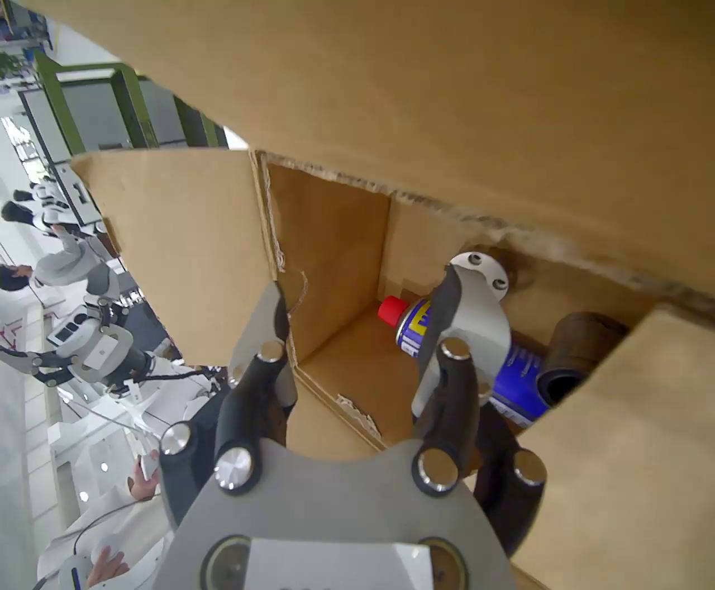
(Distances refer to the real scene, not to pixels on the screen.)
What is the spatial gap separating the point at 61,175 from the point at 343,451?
1.913 m

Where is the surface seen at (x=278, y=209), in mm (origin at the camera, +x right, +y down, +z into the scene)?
(-45, -50, 180)

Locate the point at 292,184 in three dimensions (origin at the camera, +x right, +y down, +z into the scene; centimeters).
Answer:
(-3.5, -6.7, 17.9)

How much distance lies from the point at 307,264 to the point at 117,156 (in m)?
0.143

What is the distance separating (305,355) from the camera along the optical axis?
30.3cm

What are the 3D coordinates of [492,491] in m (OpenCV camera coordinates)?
(0.041, 0.056, 0.068)

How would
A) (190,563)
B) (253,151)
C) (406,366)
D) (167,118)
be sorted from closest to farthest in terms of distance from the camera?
(190,563) < (253,151) < (406,366) < (167,118)

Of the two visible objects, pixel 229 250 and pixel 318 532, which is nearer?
pixel 318 532

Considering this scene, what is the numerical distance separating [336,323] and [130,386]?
281 millimetres

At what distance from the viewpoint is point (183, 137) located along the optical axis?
149.1cm

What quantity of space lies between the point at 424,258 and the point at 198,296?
0.225 metres

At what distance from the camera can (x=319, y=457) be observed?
9.39 inches

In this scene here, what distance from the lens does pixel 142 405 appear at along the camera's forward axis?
35.5cm

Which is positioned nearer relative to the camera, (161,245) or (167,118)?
(161,245)

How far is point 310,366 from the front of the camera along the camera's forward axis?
0.297 metres

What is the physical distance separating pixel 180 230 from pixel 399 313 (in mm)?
219

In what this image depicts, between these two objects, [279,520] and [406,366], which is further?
[406,366]

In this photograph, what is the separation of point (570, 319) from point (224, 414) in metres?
0.258

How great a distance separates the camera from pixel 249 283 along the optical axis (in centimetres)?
21.3

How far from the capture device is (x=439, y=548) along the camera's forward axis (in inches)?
1.82

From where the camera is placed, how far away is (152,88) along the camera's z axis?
130.5 centimetres

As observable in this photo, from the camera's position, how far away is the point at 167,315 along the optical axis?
24.5 centimetres

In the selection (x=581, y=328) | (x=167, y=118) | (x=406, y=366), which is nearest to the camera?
(x=581, y=328)
